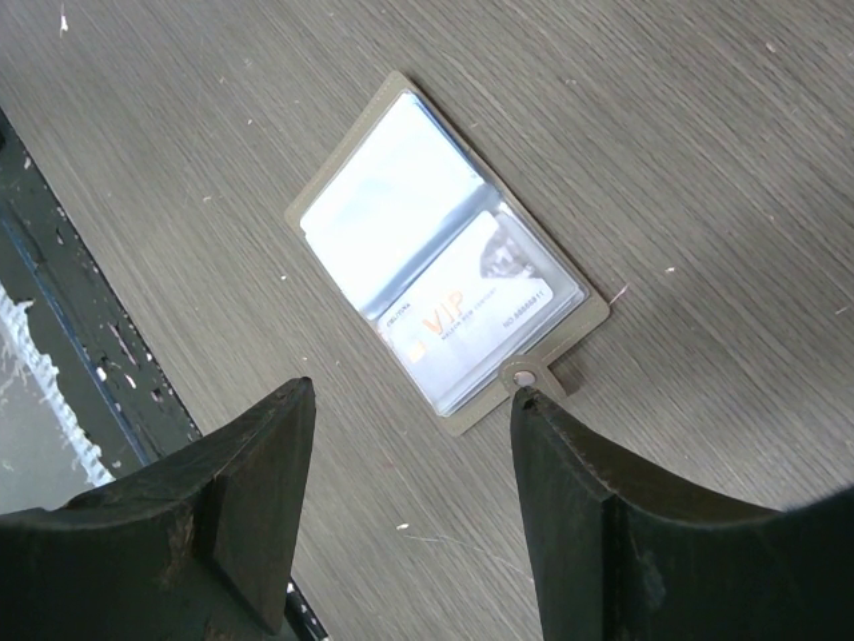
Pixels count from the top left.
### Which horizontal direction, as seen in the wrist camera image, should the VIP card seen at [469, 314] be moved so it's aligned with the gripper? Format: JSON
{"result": "left"}

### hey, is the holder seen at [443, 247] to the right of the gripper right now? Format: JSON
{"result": true}

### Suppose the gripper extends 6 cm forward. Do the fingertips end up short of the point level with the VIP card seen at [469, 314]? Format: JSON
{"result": true}

